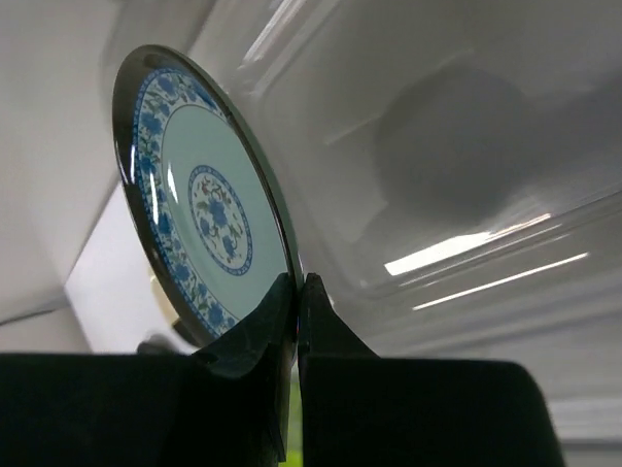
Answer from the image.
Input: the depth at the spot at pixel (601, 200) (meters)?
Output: approximately 0.189 m
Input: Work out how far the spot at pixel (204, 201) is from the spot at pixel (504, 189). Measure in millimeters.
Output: approximately 159 mm
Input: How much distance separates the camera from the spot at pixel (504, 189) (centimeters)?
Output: approximately 21.8 cm
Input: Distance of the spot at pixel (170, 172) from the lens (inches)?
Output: approximately 8.4 in
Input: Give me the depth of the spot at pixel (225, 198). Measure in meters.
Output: approximately 0.187 m
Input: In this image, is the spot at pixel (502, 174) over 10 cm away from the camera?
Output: yes
